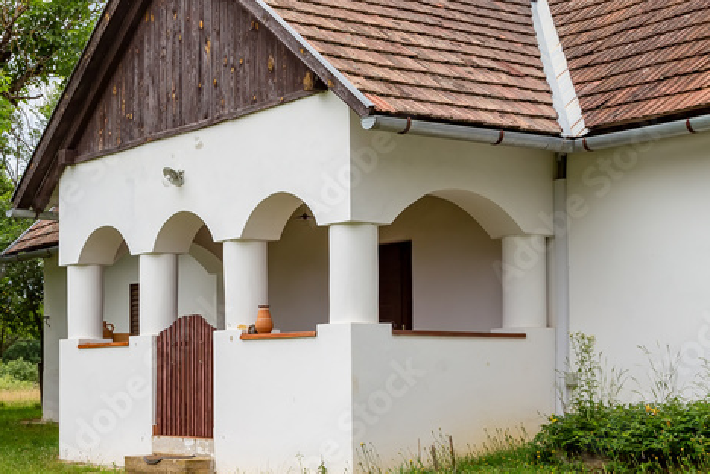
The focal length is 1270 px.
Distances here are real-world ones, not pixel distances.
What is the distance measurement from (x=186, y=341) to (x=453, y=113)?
3840mm

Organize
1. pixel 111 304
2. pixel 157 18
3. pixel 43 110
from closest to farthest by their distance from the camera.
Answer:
pixel 157 18 < pixel 111 304 < pixel 43 110

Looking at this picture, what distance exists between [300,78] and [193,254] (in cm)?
638

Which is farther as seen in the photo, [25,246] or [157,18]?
[25,246]

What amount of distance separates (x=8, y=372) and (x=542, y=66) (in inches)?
1148

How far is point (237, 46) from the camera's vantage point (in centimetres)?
1263

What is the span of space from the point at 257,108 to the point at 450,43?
220cm

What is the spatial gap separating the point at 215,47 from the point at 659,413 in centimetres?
556

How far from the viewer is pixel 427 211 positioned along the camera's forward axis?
14338 millimetres

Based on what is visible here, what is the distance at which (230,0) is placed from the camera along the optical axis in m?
12.8

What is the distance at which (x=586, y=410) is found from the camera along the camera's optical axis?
11938 millimetres

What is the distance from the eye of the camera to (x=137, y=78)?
46.4 feet

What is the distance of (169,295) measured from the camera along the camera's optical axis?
13978 millimetres

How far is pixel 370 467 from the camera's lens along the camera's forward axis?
441 inches

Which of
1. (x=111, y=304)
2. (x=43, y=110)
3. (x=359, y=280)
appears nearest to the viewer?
(x=359, y=280)

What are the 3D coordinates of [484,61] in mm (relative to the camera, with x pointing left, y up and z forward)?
(-1300, 1784, 13047)

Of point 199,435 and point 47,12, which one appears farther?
point 47,12

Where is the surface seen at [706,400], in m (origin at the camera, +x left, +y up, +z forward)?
(-2.95, -1.37, 11.22)

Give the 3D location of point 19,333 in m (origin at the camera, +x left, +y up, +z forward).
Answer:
(7.81, -2.26, 29.08)

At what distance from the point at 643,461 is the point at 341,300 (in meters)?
2.86

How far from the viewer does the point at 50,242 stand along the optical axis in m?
20.3

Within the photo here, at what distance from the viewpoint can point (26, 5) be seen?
66.0 ft

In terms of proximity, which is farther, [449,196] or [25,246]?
[25,246]
